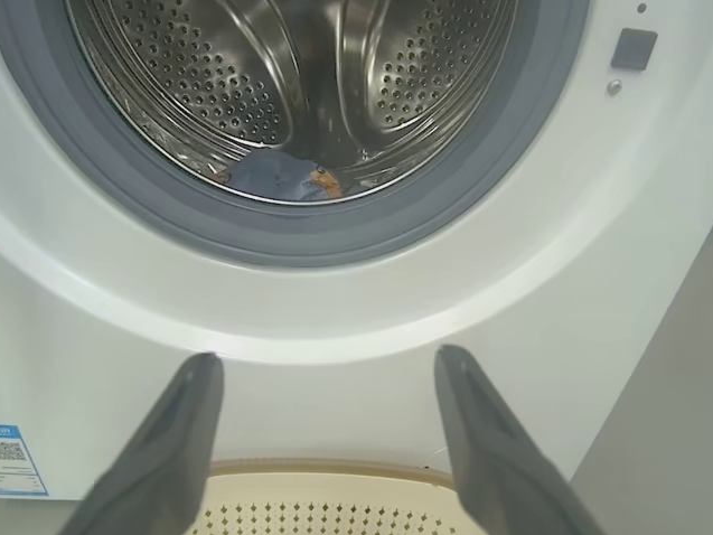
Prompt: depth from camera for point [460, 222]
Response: Point [460, 222] sits about 0.386 m away.

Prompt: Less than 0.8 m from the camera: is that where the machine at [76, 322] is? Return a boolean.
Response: True

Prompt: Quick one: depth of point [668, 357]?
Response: Its depth is about 0.819 m.

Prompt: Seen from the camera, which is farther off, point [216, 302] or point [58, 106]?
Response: The farther one is point [216, 302].

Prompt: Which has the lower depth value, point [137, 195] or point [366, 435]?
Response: It's point [137, 195].

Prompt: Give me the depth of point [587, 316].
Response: 0.413 m, roughly.

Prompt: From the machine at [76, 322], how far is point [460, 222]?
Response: Around 0.281 m, point to point.

